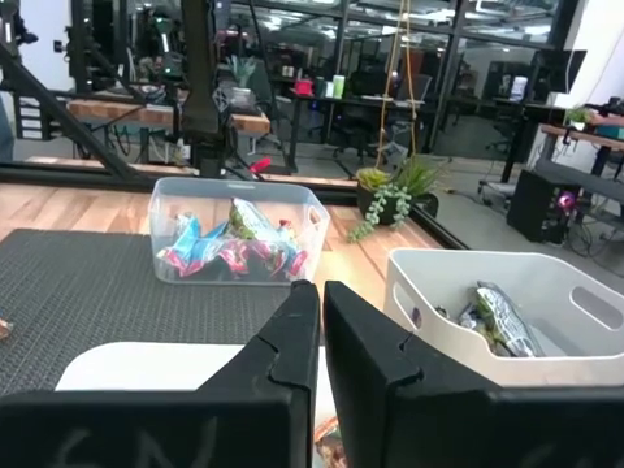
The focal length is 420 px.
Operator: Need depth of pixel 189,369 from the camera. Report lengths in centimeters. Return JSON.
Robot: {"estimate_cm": 23.3}
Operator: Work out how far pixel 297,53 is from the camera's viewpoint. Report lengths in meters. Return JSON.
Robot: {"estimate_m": 3.929}
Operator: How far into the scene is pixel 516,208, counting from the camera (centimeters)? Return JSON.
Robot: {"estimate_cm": 325.8}
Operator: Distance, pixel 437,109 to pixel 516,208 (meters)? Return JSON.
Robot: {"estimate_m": 1.477}
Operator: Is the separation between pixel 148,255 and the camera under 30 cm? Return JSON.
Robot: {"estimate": false}
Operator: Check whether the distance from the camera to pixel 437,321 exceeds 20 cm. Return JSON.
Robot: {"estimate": true}
